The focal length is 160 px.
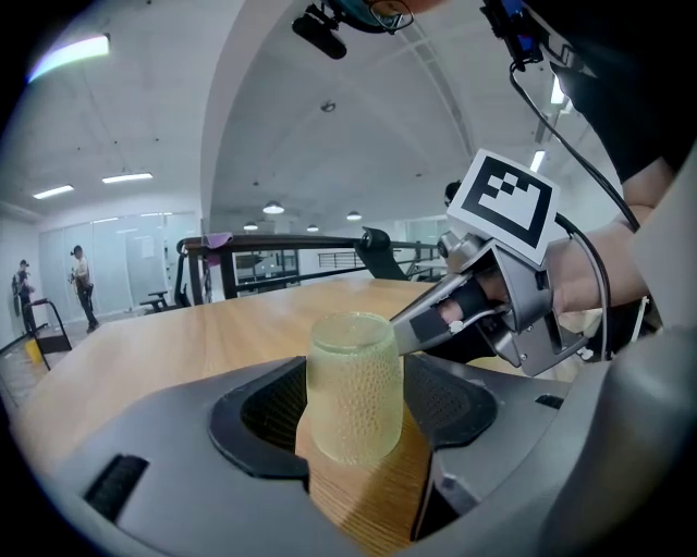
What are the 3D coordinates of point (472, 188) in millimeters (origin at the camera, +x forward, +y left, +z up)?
(86, -79, 59)

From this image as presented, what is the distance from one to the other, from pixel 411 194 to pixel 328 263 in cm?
412.5

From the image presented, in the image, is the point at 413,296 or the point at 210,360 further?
the point at 413,296

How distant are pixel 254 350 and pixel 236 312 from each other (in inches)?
9.75

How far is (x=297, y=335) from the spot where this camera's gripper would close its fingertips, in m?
0.225

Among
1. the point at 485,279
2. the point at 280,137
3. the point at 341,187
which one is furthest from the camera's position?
the point at 341,187

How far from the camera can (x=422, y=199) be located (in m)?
5.187

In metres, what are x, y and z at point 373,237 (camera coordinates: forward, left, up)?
(1.057, -0.140, 0.265)

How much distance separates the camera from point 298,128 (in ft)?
7.453

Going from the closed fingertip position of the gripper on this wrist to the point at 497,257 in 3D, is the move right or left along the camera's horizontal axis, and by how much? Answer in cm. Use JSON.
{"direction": "right", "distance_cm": 7.9}

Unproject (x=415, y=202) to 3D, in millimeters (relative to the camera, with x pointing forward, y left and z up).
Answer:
(5376, -2282, 2695)

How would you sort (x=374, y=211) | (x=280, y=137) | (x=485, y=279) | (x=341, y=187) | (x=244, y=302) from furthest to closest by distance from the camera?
(x=374, y=211)
(x=341, y=187)
(x=280, y=137)
(x=244, y=302)
(x=485, y=279)

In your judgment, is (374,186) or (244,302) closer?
(244,302)

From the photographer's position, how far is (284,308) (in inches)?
18.22

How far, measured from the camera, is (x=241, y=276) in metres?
5.601

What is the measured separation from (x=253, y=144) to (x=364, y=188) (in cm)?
334.9

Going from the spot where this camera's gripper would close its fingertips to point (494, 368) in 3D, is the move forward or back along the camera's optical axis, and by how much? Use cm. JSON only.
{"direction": "forward", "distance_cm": 5.7}

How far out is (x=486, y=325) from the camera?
5.33 inches

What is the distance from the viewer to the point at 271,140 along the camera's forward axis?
241.1cm

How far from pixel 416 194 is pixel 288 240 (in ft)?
18.049

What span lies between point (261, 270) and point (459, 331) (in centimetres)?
705.0

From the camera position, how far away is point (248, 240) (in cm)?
69.5

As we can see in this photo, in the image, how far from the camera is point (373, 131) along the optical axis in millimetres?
2506

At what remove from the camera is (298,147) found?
275.7 centimetres

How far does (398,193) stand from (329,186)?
2268 mm

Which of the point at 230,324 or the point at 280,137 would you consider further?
the point at 280,137

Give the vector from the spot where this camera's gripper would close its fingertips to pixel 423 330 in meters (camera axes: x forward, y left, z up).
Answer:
(0.005, -0.045, 0.014)
